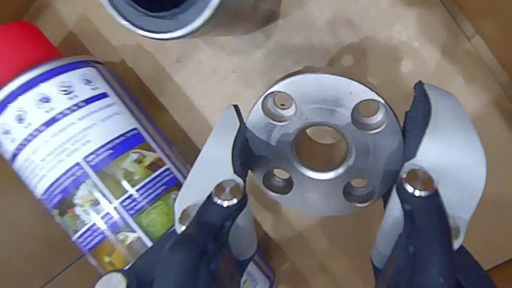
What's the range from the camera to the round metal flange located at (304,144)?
11.6 cm

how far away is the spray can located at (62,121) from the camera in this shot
14.5 cm

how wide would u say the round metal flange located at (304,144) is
4.9 cm

